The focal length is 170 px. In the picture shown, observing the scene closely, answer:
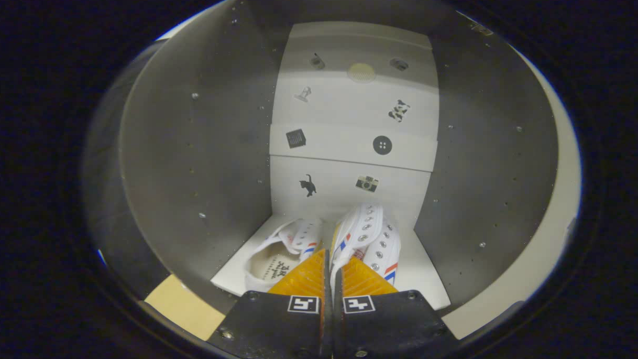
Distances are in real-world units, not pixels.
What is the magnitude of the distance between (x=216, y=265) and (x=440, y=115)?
0.513 m

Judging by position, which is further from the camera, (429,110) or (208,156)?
(429,110)

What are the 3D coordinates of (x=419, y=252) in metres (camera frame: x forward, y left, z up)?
(0.259, -0.198, -0.166)

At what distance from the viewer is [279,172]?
0.356 metres

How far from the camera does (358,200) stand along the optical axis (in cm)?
34.0

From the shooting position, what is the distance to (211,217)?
19.1 centimetres

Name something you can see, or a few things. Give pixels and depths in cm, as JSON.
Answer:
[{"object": "open cabinet", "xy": [198, 150], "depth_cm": 15.9}]

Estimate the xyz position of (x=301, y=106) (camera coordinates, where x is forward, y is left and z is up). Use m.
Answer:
(0.312, 0.036, 0.169)

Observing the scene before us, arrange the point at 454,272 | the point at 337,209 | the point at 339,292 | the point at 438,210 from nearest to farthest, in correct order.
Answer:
the point at 339,292 → the point at 454,272 → the point at 438,210 → the point at 337,209

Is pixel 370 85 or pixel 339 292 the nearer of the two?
pixel 339 292

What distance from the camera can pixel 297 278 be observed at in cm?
9.4

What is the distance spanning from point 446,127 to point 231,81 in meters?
0.382

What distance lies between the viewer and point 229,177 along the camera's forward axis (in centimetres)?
22.9

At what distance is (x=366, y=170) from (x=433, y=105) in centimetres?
22.7

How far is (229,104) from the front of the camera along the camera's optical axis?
0.635 ft

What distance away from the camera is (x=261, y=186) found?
1.088 ft

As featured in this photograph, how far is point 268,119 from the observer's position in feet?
1.034

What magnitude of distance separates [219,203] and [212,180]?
0.135 feet
